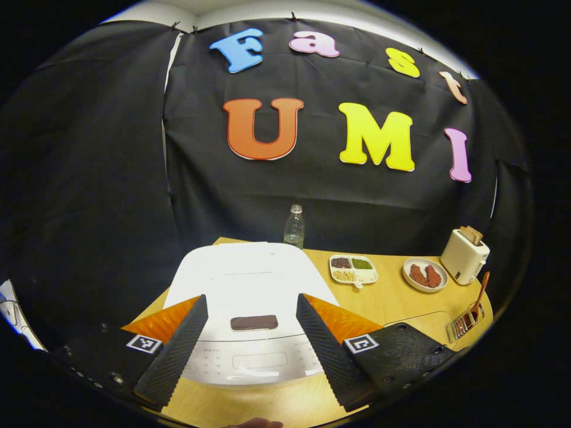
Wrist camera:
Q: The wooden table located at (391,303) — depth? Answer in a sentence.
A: As far as I can tell, the wooden table located at (391,303) is 42.3 cm from the camera.
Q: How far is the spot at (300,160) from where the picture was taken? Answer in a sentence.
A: The distance between the lens and the spot at (300,160) is 69.4 cm.
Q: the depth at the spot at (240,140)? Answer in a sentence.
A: The range from the camera to the spot at (240,140) is 68.0 cm.
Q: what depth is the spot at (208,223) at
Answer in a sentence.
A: The scene depth at the spot at (208,223) is 79.8 cm.
